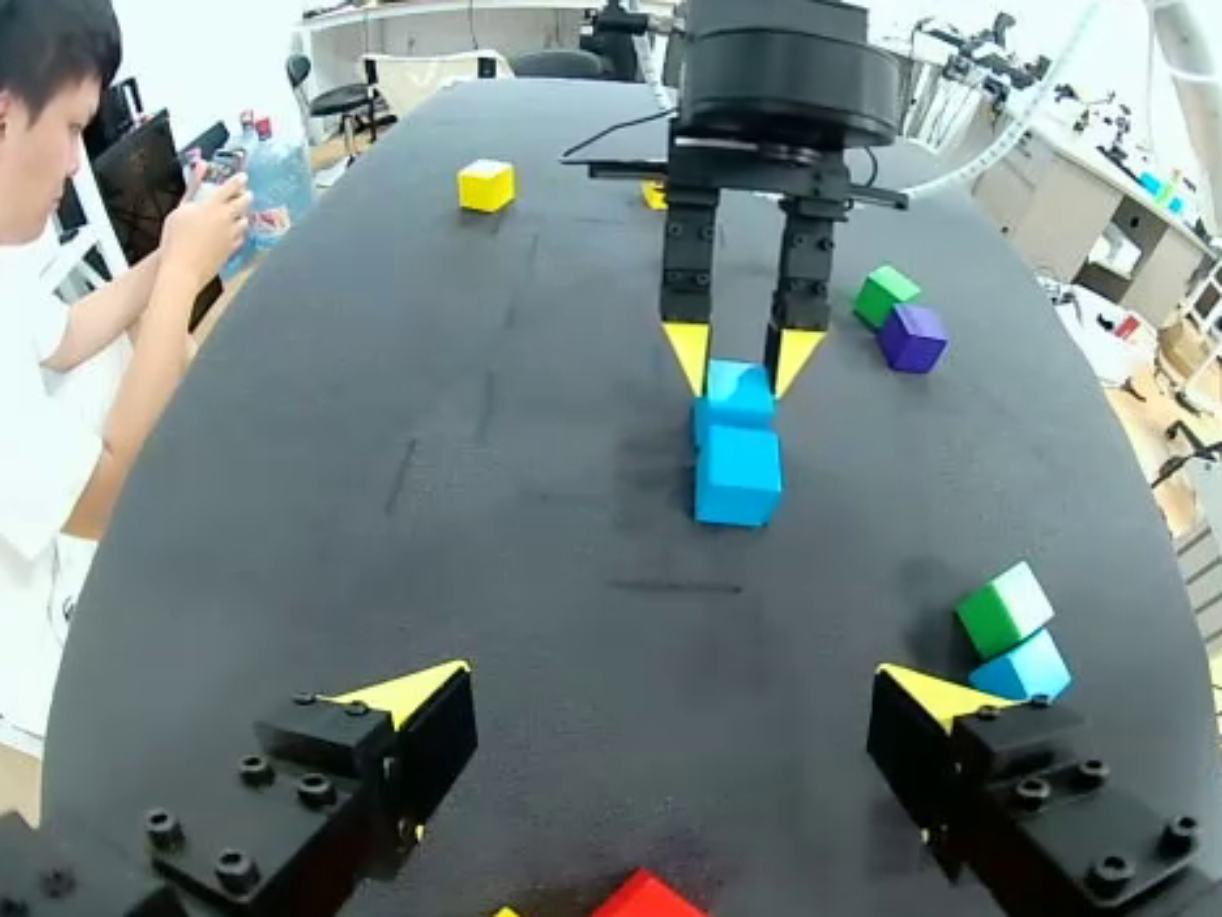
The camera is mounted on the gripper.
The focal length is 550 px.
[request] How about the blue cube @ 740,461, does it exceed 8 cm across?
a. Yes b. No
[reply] b. No
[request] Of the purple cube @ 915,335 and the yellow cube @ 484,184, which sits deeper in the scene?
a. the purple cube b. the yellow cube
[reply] b. the yellow cube
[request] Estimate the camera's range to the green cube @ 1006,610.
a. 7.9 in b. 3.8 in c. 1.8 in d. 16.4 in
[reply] a. 7.9 in
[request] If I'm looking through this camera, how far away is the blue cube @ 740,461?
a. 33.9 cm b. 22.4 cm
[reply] b. 22.4 cm
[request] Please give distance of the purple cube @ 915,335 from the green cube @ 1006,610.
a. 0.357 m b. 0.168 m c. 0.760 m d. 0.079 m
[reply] b. 0.168 m
